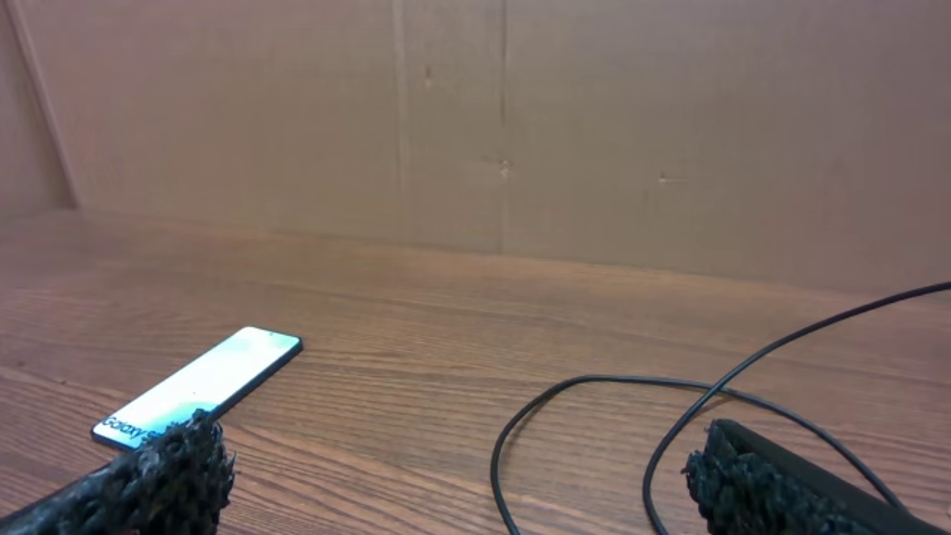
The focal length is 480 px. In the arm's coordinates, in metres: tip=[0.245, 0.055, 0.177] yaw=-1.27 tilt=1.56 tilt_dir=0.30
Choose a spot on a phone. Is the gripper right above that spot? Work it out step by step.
Phone: pixel (210, 385)
Spot straight below the gripper: below the image
Gap right in the image ≈ -0.222 m
Gap up in the image ≈ 0.246 m
Image right, in the arm's axes = (cos(yaw), sin(yaw)) = (cos(-1.27), sin(-1.27)) = (0.296, -0.955)
Image up, in the arm's axes = (-sin(yaw), cos(yaw)) = (0.955, 0.296)
Move = gap right * image right + gap up * image up = -0.222 * (0.296, -0.955) + 0.246 * (0.955, 0.296) = (0.169, 0.285) m
New position = tip + move = (0.245, 0.055) + (0.169, 0.285) = (0.414, 0.340) m
Distance to move = sqrt(0.169^2 + 0.285^2) = 0.331 m
Lined up (within 0.02 m)? 0.331 >= 0.02, so no
